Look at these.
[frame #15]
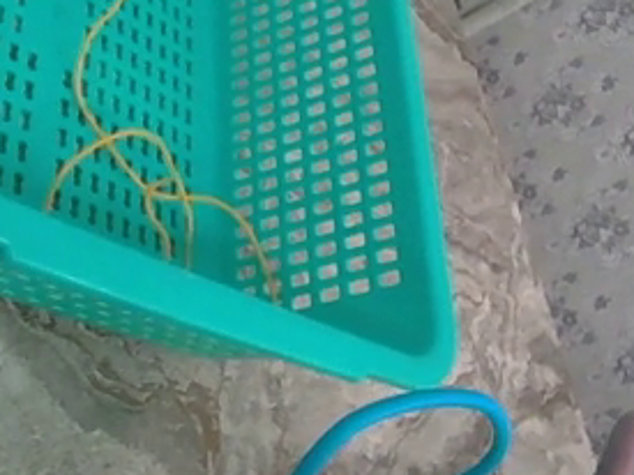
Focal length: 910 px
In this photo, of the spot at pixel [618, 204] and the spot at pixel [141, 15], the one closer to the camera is the spot at pixel [141, 15].
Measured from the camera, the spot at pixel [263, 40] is 46 cm away.
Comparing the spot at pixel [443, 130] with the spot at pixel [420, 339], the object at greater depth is the spot at pixel [443, 130].
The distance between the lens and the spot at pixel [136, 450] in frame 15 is 35 cm.
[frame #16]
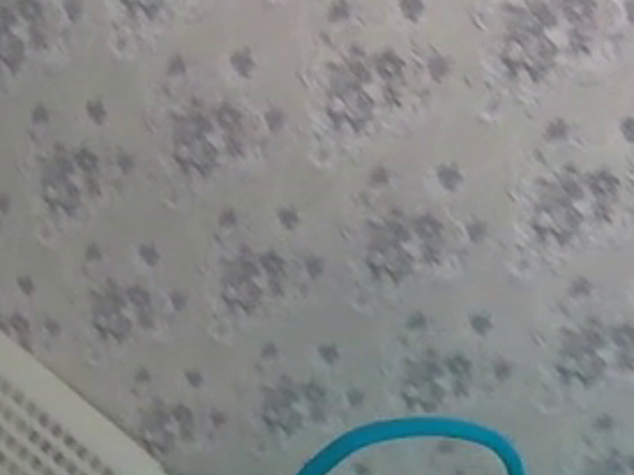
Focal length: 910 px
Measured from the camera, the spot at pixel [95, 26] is 45 cm away.
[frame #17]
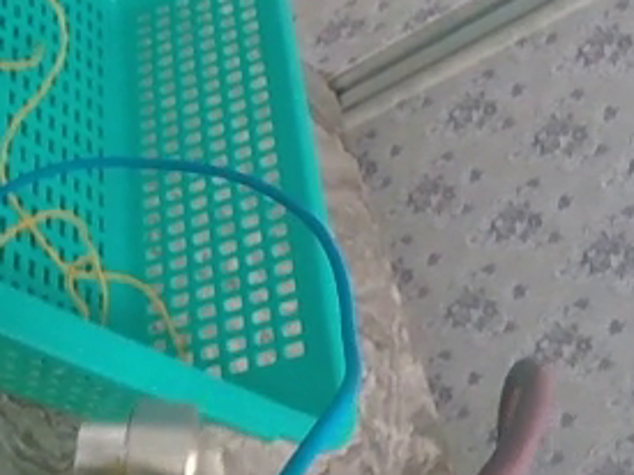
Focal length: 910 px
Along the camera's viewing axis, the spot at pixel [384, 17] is 83 cm out.
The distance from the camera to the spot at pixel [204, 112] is 49 cm.
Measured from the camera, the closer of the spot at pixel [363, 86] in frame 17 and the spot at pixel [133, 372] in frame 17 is the spot at pixel [133, 372] in frame 17.
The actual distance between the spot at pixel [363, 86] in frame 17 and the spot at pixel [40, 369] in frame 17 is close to 63 cm.
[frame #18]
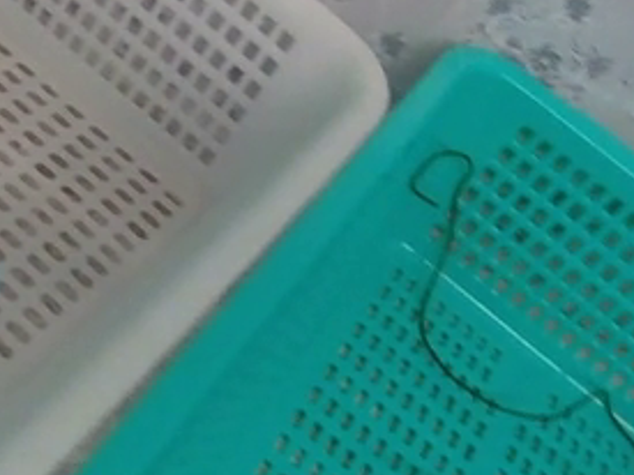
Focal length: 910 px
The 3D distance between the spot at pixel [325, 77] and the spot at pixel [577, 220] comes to 15 cm.
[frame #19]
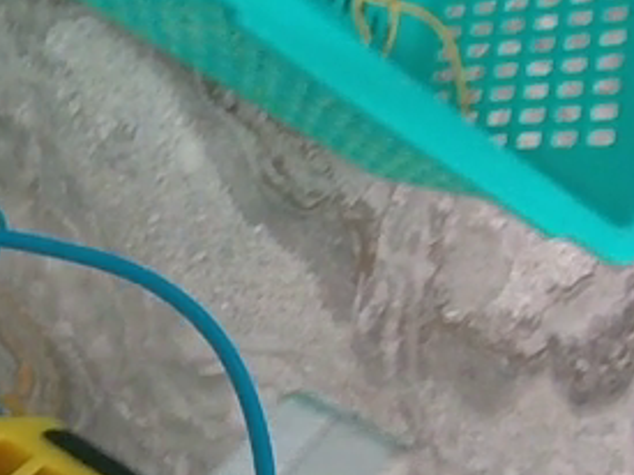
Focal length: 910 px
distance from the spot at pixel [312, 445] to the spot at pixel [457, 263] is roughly 28 cm
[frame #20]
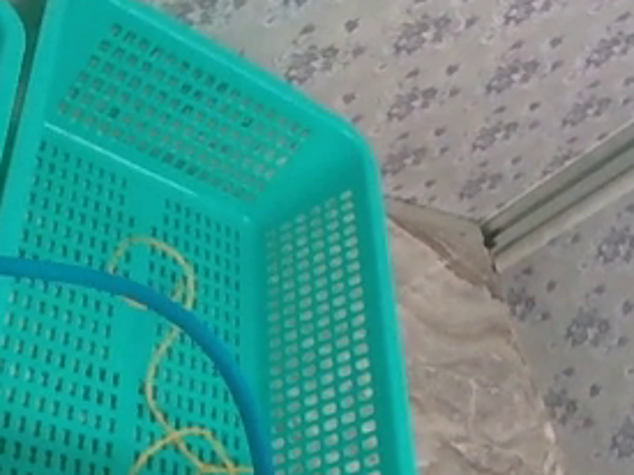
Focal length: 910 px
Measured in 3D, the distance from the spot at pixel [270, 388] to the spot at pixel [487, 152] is 37 cm.
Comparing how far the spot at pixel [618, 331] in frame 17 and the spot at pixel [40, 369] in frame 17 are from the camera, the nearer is the spot at pixel [40, 369] in frame 17.
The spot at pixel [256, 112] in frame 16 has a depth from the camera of 45 cm.
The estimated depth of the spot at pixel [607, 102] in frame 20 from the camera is 84 cm.
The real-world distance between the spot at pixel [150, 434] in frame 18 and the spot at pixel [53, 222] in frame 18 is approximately 17 cm.
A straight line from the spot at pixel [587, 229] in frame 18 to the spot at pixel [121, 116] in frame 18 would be 23 cm long.
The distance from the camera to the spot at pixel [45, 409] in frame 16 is 54 cm.
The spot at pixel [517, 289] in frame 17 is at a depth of 81 cm.
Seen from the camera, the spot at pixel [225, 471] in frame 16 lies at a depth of 58 cm.
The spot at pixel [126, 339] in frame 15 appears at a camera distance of 37 cm.
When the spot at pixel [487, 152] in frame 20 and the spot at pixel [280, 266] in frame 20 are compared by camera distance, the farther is the spot at pixel [487, 152] in frame 20.
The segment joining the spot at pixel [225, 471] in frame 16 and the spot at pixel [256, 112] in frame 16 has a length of 25 cm.
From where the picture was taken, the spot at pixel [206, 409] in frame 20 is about 57 cm away.
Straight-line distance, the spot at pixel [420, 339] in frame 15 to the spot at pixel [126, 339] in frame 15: 12 cm.
